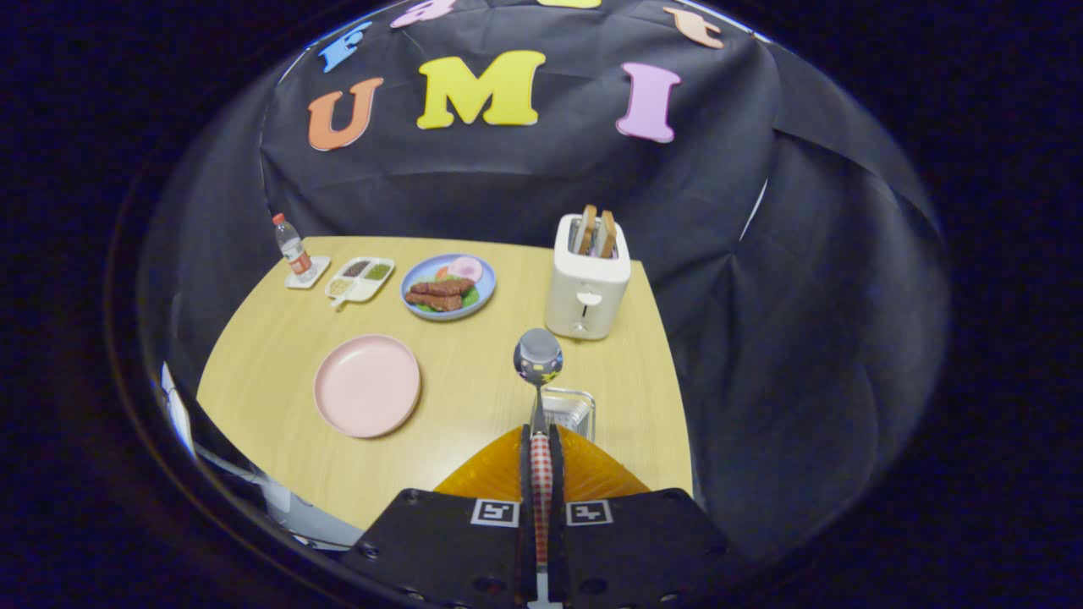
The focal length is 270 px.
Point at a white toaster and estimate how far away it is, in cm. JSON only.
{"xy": [587, 283], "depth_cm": 40.4}
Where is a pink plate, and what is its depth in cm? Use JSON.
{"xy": [366, 386], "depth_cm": 36.8}
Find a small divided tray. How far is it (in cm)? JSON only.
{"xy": [359, 278], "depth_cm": 54.1}
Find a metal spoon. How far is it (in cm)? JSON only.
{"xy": [538, 360], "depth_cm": 18.5}
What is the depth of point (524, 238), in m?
0.835
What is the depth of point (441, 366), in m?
0.434
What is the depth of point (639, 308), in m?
0.583
